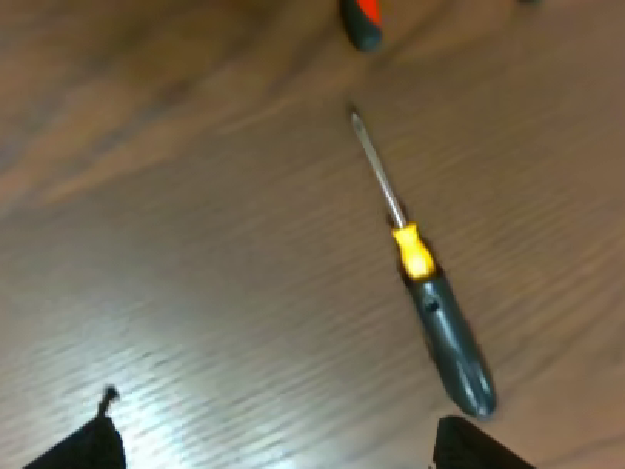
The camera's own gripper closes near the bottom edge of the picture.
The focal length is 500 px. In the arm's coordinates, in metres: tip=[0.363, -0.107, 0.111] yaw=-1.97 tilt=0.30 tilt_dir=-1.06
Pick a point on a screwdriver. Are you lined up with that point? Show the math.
Screwdriver: pixel (434, 314)
Going straight down, the gripper lands at: (224, 301)
Offset right in the picture ≈ 0.088 m
Offset up in the picture ≈ -0.004 m
Picture right, in the arm's axes = (cos(yaw), sin(yaw)) = (cos(-1.97), sin(-1.97)) = (-0.389, -0.921)
Picture up, in the arm's axes = (-sin(yaw), cos(yaw)) = (0.921, -0.389)
Move = offset right * picture right + offset up * picture up = 0.088 * (-0.389, -0.921) + (-0.004) * (0.921, -0.389) = (-0.038, -0.079) m
Goal = tip + move = (0.363, -0.107) + (-0.038, -0.079) = (0.325, -0.186) m
Length of the move = sqrt((-0.038)^2 + (-0.079)^2) = 0.088 m
Lined up (within 0.02 m)? 0.088 >= 0.02, so no
